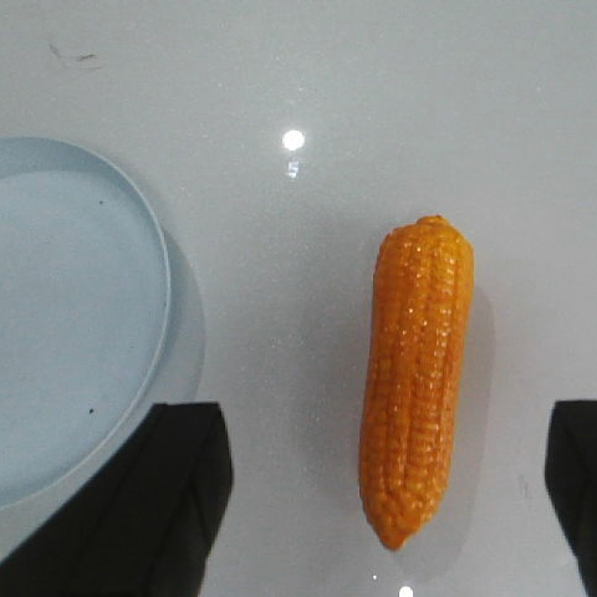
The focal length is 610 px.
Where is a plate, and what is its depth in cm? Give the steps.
Location: (74, 264)
Edge pixels: (74, 146), (74, 468)
Size in the image = 468 − 146 = 322 px
Physical size ≈ 16.3 cm
Depth = focal length × physical size ÷ size in the image = 610 × 16.3 ÷ 322 = 30.9 cm
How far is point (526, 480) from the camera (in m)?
0.27
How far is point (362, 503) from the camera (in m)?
0.28
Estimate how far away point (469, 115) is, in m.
0.32
